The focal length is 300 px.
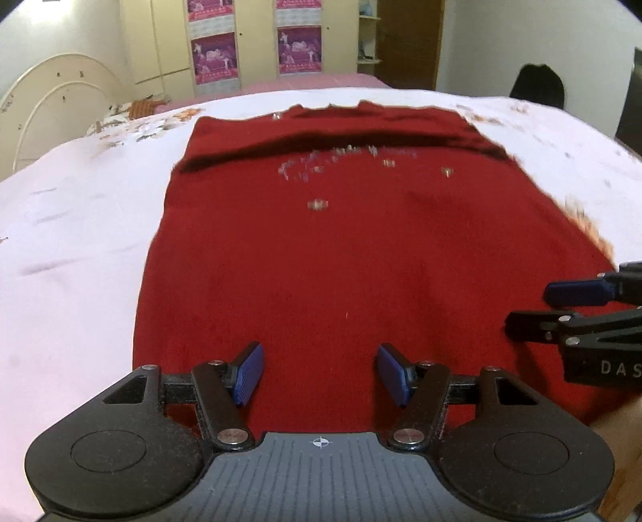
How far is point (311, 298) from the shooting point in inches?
6.91

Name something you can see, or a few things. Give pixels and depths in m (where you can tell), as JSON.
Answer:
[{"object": "dark red garment", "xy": [341, 257], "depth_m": 0.198}, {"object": "dark chair", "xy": [540, 86], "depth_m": 1.546}, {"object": "cream headboard", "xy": [52, 105]}]

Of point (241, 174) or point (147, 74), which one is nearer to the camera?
point (241, 174)

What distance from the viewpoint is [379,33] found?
2.386 m

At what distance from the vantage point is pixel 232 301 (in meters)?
0.174

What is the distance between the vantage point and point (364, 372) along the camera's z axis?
144 millimetres

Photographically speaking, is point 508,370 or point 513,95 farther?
point 513,95

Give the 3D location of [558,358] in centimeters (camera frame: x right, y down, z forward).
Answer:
(14.9, 5.1, 14.0)

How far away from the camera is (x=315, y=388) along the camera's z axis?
138 mm

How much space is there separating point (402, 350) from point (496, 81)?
10.712ft

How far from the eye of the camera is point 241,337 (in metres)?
0.157

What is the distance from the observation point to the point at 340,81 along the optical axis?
1.636m

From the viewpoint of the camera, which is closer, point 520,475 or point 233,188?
point 520,475

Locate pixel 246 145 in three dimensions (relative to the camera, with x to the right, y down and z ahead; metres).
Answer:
(-0.085, -0.148, 0.307)

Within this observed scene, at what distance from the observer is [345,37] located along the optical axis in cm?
207.7

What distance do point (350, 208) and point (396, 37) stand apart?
348.8cm

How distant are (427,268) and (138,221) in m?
0.260

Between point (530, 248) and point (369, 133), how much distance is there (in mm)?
223
